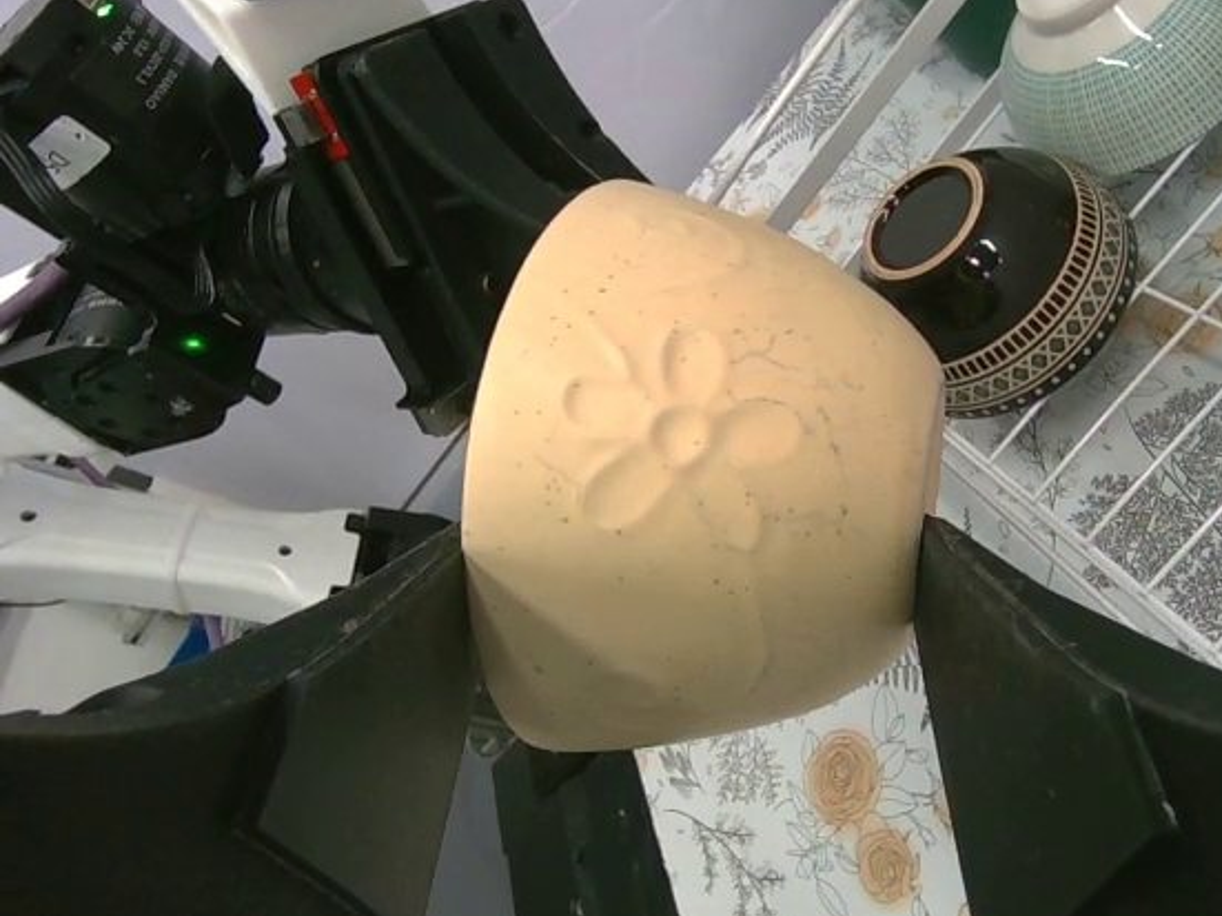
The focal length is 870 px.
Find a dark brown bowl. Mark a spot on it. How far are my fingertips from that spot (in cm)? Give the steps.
Where the fingertips would meet: pixel (702, 539), depth ≈ 14.9 cm
Dark brown bowl: pixel (999, 249), depth ≈ 30.3 cm
Forward = object depth - fingertip depth = 30.3 - 14.9 = 15.4 cm
Right of the fingertips ≈ 10.2 cm
Down from the fingertips ≈ -8.1 cm
Straight-line distance = √(forward² + right² + down²) = √(15.4² + 10.2² + (-8.1)²) = 20.2 cm
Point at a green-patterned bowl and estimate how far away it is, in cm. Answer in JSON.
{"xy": [1141, 34], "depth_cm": 31.0}
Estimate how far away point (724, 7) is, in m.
0.666
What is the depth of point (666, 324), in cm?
12.7
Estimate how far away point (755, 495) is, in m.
0.124
